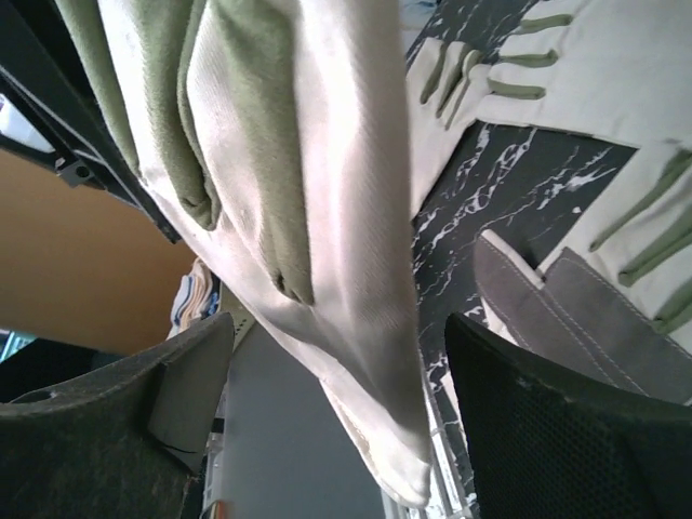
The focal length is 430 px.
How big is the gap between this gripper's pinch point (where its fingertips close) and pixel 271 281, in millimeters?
49

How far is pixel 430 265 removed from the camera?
18.04 inches

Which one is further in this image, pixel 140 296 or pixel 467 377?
pixel 140 296

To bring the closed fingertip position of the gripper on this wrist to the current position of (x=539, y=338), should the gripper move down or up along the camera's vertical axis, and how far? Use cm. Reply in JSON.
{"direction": "down", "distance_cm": 3.5}

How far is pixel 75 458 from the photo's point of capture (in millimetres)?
60

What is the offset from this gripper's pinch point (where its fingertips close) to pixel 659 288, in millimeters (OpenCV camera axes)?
(191, -5, 104)

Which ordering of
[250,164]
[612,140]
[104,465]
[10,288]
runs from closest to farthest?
[104,465]
[250,164]
[612,140]
[10,288]

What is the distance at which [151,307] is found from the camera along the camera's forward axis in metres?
1.27

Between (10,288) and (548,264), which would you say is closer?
(548,264)

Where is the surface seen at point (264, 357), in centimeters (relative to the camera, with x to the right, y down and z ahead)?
(-14.7, 16.6, 75.7)

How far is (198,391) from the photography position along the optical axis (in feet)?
0.36

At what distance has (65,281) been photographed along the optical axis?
1175 millimetres

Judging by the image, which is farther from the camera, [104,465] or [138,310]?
[138,310]

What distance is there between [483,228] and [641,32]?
19.2 centimetres

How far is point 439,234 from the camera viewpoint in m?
0.46

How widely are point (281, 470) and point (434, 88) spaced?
546 millimetres

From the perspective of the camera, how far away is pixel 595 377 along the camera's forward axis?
0.27 m

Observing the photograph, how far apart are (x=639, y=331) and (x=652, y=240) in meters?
0.06

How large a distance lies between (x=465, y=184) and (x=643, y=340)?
249mm

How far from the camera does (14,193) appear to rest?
97.2 cm

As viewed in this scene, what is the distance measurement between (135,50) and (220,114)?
31 mm

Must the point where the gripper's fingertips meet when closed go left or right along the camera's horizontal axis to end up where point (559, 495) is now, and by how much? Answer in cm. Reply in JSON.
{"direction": "right", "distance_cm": 3.8}

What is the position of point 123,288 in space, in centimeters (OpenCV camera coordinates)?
(-64.1, 6.9, 121.2)

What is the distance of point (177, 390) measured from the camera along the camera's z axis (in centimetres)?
9.7

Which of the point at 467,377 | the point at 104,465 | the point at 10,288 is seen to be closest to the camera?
the point at 104,465

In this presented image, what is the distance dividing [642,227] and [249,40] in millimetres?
292

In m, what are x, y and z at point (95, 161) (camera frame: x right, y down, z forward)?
(-0.118, -0.048, 0.197)
